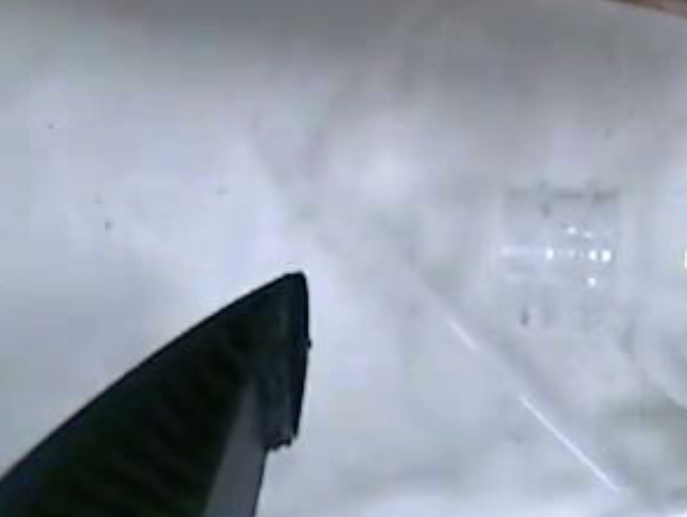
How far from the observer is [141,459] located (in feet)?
0.359

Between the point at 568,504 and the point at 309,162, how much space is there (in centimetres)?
6.9

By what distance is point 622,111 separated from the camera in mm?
153

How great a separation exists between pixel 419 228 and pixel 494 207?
0.012 metres

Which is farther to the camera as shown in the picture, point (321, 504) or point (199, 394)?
point (321, 504)

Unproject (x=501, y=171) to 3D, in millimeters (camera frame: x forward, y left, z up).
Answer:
(158, -24, 13)

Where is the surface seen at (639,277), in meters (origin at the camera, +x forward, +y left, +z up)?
(0.159, -0.045, -0.003)

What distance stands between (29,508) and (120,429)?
15 mm

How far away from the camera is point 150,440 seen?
112 mm

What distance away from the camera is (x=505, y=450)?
0.558ft

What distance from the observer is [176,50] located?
158 millimetres

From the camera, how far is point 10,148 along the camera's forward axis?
6.47 inches

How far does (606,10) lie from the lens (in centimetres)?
15.0

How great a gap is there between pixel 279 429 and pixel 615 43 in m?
0.073

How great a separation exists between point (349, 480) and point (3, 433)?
5.7 centimetres

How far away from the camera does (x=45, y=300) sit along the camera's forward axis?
17.1 cm

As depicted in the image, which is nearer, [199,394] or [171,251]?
[199,394]

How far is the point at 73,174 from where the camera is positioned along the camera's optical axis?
0.165 meters

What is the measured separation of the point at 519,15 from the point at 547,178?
25 millimetres

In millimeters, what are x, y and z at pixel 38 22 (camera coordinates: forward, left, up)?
(159, 46, 35)
